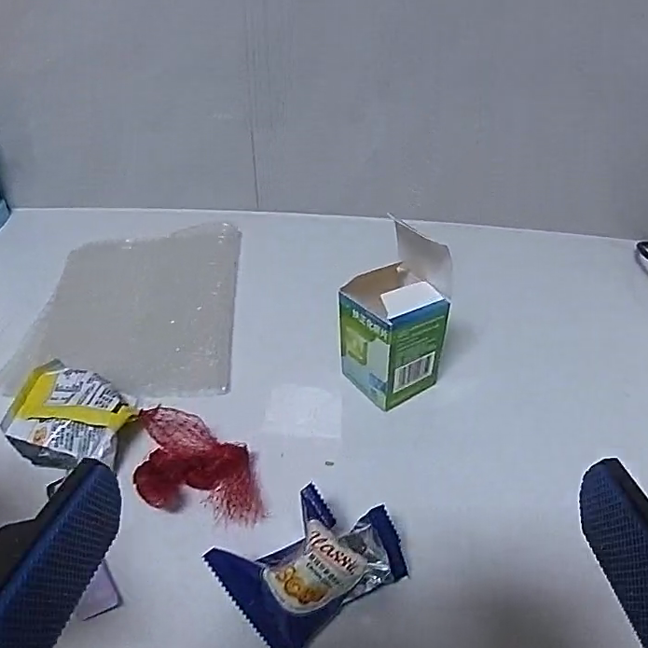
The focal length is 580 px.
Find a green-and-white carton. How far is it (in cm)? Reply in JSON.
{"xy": [395, 309], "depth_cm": 34.3}
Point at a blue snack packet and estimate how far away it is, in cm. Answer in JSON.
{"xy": [292, 590], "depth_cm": 24.1}
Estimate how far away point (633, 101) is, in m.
0.470
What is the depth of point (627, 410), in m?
0.379
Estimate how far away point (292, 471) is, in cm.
34.2
